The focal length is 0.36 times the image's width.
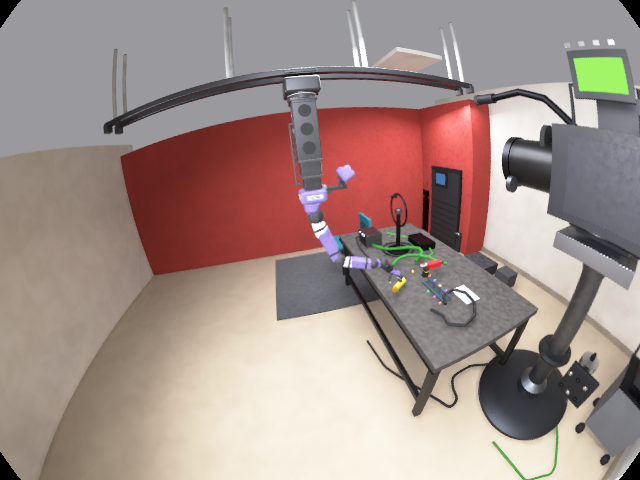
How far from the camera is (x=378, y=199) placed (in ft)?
14.931

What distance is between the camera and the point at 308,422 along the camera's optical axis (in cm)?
147.4

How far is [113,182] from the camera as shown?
3040 mm

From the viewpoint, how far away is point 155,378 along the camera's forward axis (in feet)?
5.931

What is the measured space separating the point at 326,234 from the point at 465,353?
120.3 cm

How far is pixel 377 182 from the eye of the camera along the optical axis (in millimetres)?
4418

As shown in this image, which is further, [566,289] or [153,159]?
[153,159]

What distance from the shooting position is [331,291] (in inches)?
126.42

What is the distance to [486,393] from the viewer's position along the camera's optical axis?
4.256ft

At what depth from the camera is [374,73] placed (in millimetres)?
1212

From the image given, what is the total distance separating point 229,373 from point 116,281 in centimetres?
287.0

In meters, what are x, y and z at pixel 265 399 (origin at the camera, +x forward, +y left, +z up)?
(1.705, 0.492, -1.441)

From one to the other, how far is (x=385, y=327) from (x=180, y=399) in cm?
235.7

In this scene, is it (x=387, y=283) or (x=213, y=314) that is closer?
(x=387, y=283)

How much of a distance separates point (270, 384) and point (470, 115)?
14.593 ft

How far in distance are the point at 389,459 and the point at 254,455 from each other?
1012 millimetres

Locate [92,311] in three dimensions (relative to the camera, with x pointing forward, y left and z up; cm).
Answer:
(214.5, 341.9, -107.4)

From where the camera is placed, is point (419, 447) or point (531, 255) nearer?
point (419, 447)

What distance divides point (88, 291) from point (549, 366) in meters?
5.371

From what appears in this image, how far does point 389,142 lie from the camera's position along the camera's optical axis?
13.651ft

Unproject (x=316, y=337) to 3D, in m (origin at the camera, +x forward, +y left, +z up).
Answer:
(2.430, 0.039, -1.090)

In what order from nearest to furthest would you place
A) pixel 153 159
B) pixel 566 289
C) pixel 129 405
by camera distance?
1. pixel 129 405
2. pixel 566 289
3. pixel 153 159

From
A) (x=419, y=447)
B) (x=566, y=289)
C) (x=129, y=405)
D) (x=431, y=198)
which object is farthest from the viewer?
(x=431, y=198)
